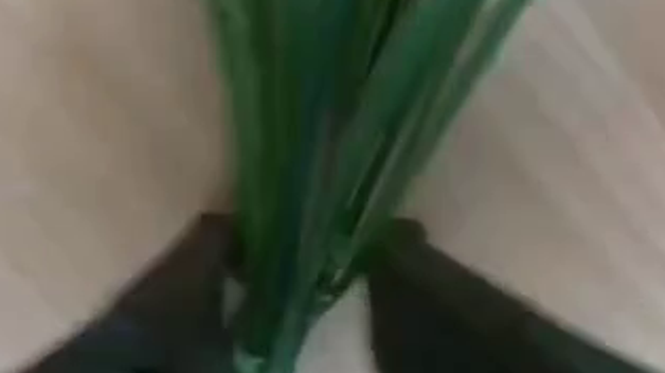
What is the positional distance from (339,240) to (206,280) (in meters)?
0.024

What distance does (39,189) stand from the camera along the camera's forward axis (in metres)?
0.087

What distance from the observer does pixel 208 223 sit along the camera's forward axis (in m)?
0.093

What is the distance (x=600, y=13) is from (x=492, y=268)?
36 millimetres

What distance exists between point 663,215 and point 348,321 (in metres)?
0.044

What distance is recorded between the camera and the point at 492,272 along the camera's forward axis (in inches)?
3.85

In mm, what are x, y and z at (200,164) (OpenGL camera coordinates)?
(-17, 3, -86)

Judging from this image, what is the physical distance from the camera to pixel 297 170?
0.301 ft

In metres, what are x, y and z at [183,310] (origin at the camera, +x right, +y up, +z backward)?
(-0.016, -0.013, -0.070)

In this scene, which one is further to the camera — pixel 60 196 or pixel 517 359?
pixel 60 196

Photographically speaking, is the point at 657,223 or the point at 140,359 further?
the point at 657,223

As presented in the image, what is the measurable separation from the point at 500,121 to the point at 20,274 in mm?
66

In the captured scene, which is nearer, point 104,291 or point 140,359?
point 140,359

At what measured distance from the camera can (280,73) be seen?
0.088 metres

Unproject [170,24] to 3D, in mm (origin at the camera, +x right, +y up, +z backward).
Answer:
(-20, 20, -79)

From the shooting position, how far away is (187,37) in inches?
3.15

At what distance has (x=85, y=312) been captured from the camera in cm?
9.4

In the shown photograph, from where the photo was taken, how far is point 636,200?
0.097m

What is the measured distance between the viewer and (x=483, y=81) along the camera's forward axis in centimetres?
8.7
